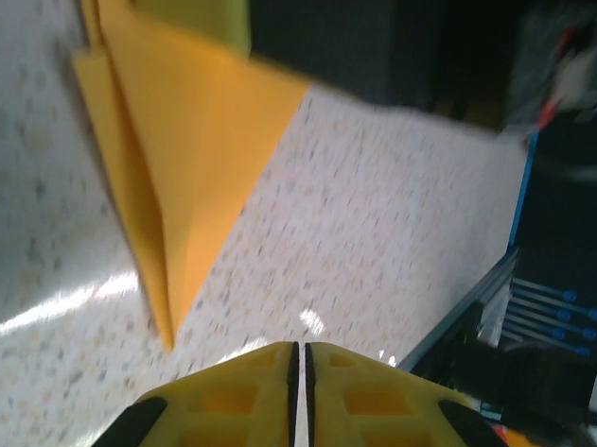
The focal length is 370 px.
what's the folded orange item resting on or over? a shiny, light-coloured tabletop or similar flat surface
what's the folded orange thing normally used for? It looks like a paper plane, which is thrown to glide through the air for fun.
Does the spot at x=60, y=121 lie beyond 7.8 inches of the camera? no
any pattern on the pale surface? scattered grey and brown speckles
